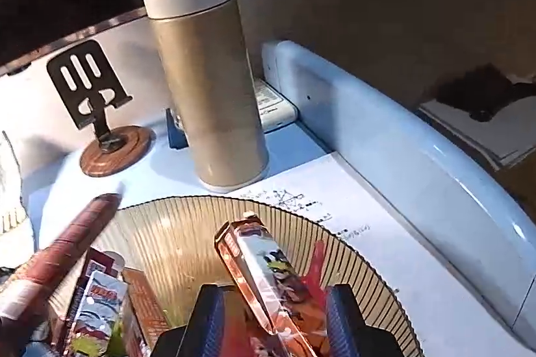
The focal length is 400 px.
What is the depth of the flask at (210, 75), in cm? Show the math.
Actual span: about 6.9 cm
Endpoints: (168, 85), (251, 66)
Span in pixels = sqrt((251 - 168)^2 + (85 - 66)^2) = 85 px
Distance = focal length * actual span / span in pixels = 400 * 6.9 / 85 = 32.5 cm
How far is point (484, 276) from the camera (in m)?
0.238
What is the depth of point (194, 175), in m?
0.400
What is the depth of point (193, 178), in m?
0.396
